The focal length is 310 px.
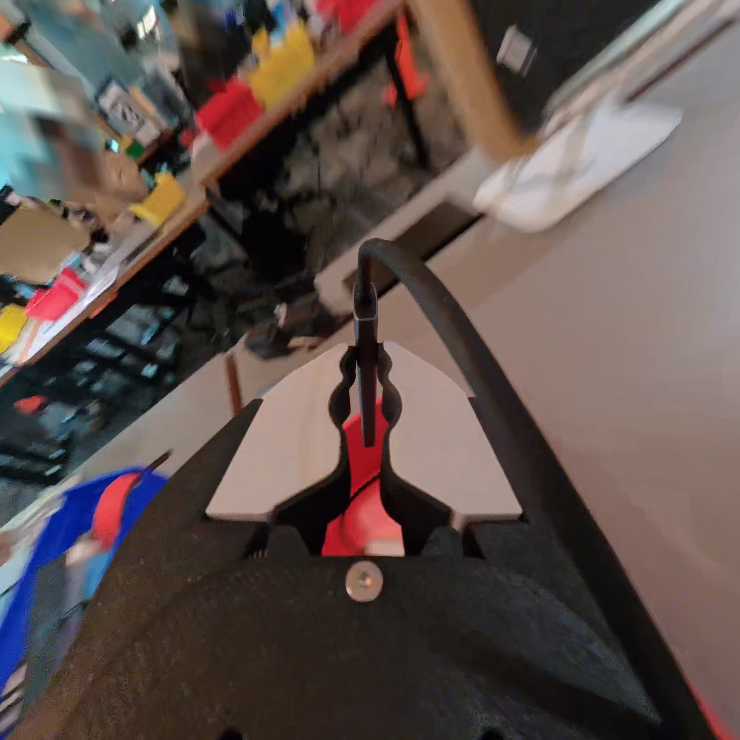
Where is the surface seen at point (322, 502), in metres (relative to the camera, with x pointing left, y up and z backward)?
(0.011, -0.030, -0.069)

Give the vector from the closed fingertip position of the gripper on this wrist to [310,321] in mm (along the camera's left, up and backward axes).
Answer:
(101, 73, -385)

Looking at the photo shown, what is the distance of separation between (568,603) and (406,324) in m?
0.45

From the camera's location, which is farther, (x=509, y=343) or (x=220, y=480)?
(x=509, y=343)

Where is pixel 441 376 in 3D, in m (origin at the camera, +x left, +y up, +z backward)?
(-0.024, -0.002, -0.104)

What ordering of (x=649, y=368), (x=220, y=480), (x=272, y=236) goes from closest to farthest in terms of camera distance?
(x=220, y=480) < (x=649, y=368) < (x=272, y=236)

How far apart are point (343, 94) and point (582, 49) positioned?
1515mm

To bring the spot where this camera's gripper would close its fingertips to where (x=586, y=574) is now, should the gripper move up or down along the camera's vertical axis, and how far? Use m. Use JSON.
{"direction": "down", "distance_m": 0.045}

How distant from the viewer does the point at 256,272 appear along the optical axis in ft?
7.76

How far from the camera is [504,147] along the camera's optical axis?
1.103ft

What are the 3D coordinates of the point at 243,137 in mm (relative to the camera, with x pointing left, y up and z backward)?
(541, 995, -1326)

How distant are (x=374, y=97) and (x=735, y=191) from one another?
3.56 metres

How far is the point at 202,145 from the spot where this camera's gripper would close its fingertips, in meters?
2.10

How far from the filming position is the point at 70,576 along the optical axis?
0.42 m

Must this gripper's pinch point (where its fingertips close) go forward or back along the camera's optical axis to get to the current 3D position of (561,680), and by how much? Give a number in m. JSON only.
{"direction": "back", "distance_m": 0.104}

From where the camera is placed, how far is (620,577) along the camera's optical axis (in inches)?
2.12

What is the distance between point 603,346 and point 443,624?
0.39 meters

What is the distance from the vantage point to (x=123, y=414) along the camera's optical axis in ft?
7.77

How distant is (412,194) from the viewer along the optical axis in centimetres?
191.4

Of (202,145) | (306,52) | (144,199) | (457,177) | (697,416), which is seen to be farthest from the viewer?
(202,145)

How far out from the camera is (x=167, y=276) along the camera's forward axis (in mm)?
1564

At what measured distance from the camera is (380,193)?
2097 mm

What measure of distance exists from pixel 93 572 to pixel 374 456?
16.61 inches

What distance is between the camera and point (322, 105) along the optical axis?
1446 millimetres

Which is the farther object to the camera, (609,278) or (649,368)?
(609,278)

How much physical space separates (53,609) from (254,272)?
2.31m

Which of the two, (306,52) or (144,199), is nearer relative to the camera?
(306,52)
